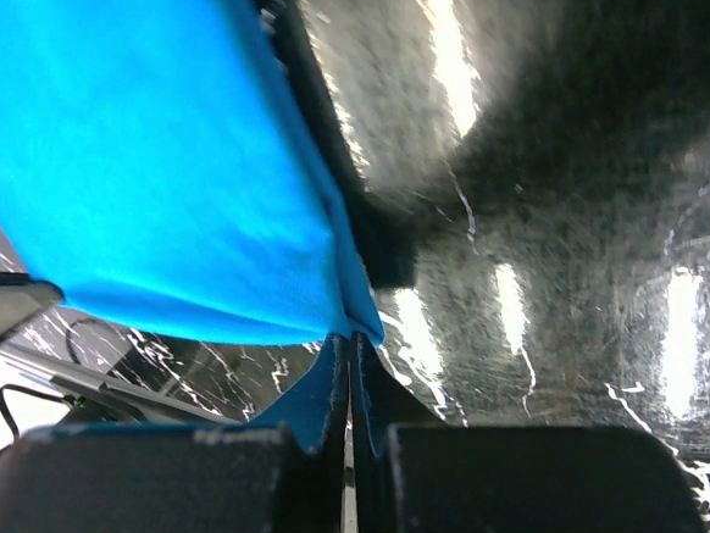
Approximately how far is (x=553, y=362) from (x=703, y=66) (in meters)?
0.093

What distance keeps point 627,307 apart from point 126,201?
0.177m

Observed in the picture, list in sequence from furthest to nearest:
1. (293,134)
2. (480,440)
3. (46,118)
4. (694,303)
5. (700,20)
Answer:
(46,118)
(293,134)
(694,303)
(700,20)
(480,440)

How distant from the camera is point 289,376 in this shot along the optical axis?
25.2 cm

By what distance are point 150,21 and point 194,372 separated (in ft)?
0.813

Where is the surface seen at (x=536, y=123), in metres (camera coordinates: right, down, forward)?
(0.039, -0.030, 0.102)

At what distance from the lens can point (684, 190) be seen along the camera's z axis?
0.097 meters

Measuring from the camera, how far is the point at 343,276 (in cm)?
15.3

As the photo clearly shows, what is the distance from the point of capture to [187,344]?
0.293m

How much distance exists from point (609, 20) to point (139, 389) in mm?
455

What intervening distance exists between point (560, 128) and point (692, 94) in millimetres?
23

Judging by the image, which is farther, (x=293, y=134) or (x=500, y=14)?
(x=293, y=134)

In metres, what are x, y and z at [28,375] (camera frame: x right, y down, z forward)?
(-0.474, 0.158, 0.682)

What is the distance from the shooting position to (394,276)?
15.8cm

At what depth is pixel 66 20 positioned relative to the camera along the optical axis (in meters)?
0.142

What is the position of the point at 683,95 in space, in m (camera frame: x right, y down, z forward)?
(0.059, -0.031, 0.086)

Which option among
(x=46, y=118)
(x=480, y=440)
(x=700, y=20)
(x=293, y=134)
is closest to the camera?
(x=480, y=440)

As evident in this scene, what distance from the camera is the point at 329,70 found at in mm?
118

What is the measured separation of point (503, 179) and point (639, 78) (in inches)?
1.37

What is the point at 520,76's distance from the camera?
0.321ft

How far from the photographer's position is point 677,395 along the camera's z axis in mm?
133

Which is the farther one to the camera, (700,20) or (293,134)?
(293,134)

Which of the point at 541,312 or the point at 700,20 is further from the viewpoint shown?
the point at 541,312
